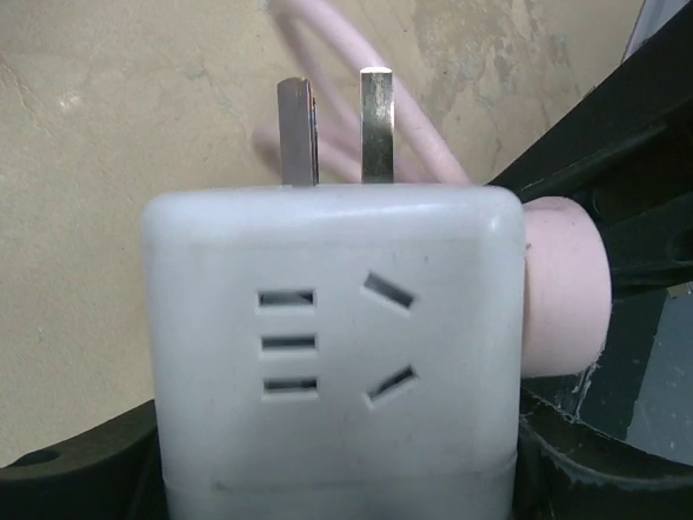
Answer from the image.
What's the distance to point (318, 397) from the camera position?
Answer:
7.2 centimeters
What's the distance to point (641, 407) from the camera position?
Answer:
35.6 centimeters
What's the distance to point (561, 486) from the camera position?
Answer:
6.9 centimeters
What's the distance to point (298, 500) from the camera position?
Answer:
7.5 centimeters
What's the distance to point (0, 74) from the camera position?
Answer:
25.3 centimeters
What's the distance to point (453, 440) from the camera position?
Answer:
7.3 centimeters
